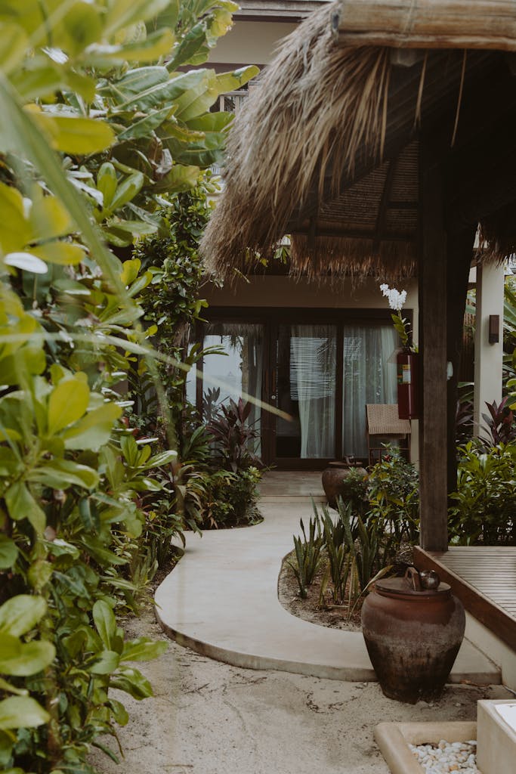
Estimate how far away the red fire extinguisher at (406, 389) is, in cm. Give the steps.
Opposite edges: (407, 350), (407, 420)
Actual size ~ 40.9 cm
Size in the image = 420 - 350 = 70 px
Focal length ~ 700 px
Depth = focal length * actual size / size in the image = 700 * 40.9 / 70 = 409.0 cm
